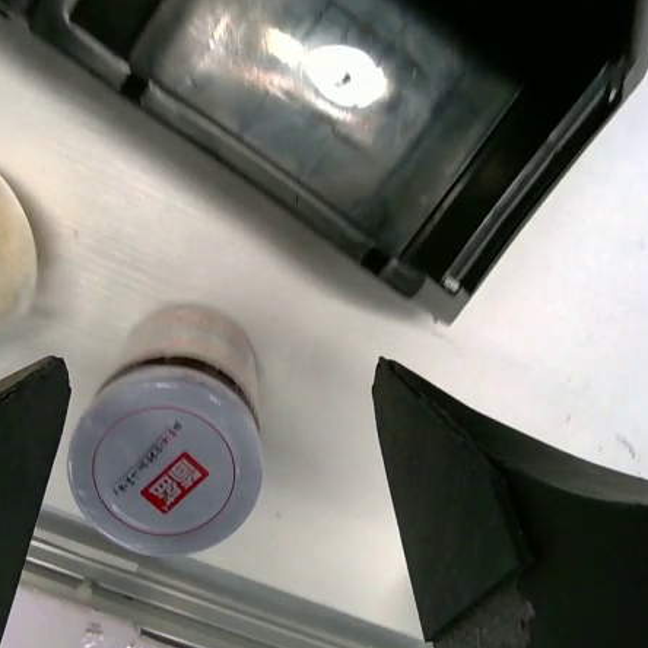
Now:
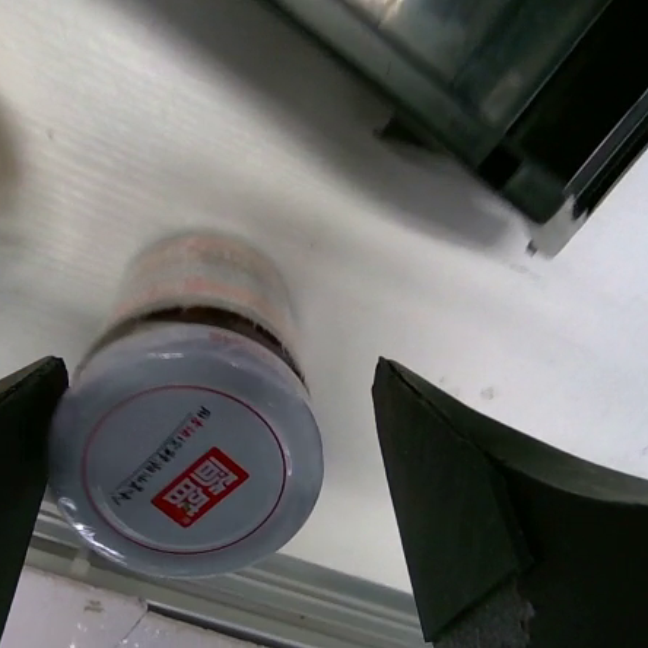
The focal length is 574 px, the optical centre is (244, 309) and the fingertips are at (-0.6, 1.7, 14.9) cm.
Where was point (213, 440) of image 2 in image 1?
[184, 447]
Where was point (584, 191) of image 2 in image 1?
[464, 275]
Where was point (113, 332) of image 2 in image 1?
[117, 373]
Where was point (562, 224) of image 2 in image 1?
[441, 298]
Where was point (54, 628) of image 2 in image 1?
[61, 646]
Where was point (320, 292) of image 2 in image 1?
[278, 353]
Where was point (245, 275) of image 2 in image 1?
[214, 335]
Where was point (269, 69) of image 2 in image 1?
[236, 186]
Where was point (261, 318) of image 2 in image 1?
[223, 366]
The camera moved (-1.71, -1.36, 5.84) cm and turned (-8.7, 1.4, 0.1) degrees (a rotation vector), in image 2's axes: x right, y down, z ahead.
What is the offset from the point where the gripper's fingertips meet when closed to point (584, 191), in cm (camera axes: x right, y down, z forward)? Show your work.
Same point in image 1: (464, 275)
Lens distortion: small
Without the rotation = (464, 275) rotated by (8.7, -1.4, -0.1) degrees = (452, 186)
Shift in x = 452 - 584 = -132 px
Pixels from centre = 452 - 244 = 208 px
Depth = (focal length * move right - pixels from centre * move ahead) / shift = (574 * (-1.71) - 208 * 5.84) / (-132) = (-981.54 - 1214.72) / (-132) = -2196.26 / (-132) = 16.6 cm
Right of the camera ~ 10.0 cm
Down from the camera ~ -3.4 cm
From the fingertips = (right, down, depth) - fingertips = (10.0, -3.4, 16.6) - (-0.6, 1.7, 14.9) = (10.6, -5.1, 1.7) cm
Would the fingertips close on that exact spot? no
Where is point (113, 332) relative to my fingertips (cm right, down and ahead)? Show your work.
Same point in image 1: (117, 373)
Lens distortion: small
Without the rotation = (117, 373) rotated by (8.7, -1.4, -0.1) degrees = (103, 286)
Shift in y = 286 - 332 = -46 px
Pixels from centre = 286 - 309 = -23 px
Depth = (focal length * move down - pixels from centre * move ahead) / shift = (574 * (-1.36) - (-23) * 5.84) / (-46) = (-780.64 - (-134.32)) / (-46) = -646.32 / (-46) = 14.1 cm
Right of the camera = (x - centre x) * depth / focal length = (113 - 244) * 14.1 / 574 = -3.2 cm
Down from the camera = (y - centre y) * depth / focal length = (332 - 309) * 14.1 / 574 = 0.6 cm
From the fingertips = (right, down, depth) - fingertips = (-3.2, 0.6, 14.1) - (-0.6, 1.7, 14.9) = (-2.6, -1.1, -0.8) cm
Would the fingertips close on that exact spot? maybe
